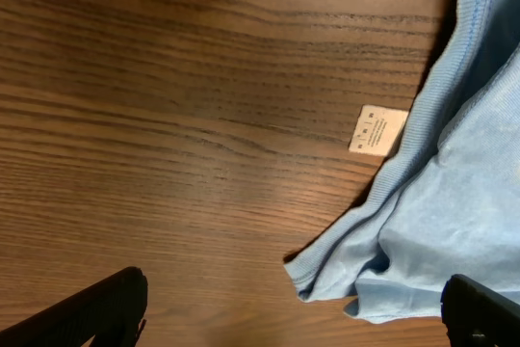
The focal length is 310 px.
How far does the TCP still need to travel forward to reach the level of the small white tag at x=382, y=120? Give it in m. About 0.081 m
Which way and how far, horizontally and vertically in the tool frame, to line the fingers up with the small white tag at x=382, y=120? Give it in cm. Right by 4.4 cm and up by 2.7 cm
